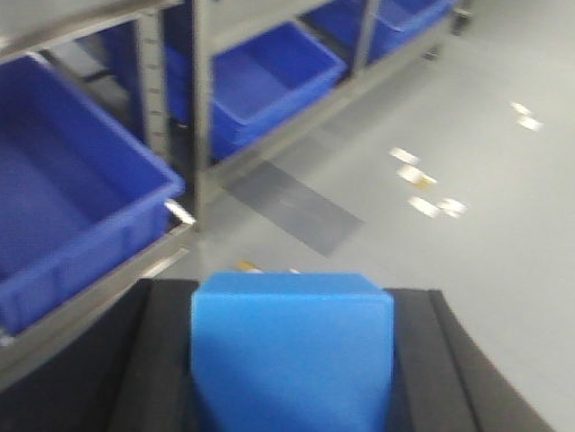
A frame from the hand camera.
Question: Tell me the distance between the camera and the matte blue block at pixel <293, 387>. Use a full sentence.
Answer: From where the picture was taken, the matte blue block at pixel <293, 387> is about 10 centimetres away.

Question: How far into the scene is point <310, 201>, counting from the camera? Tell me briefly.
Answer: The camera depth at point <310, 201> is 158 centimetres.

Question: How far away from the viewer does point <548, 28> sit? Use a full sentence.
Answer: From where the picture was taken, point <548, 28> is about 251 centimetres away.

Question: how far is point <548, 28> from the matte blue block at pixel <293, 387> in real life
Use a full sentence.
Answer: Measured in 3D, the distance from the matte blue block at pixel <293, 387> to point <548, 28> is 281 centimetres.

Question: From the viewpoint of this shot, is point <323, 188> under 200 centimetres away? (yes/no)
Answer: yes

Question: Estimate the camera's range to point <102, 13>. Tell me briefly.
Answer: The distance between the lens and point <102, 13> is 74 centimetres.

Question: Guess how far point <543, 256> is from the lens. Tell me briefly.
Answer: The camera depth at point <543, 256> is 151 centimetres.

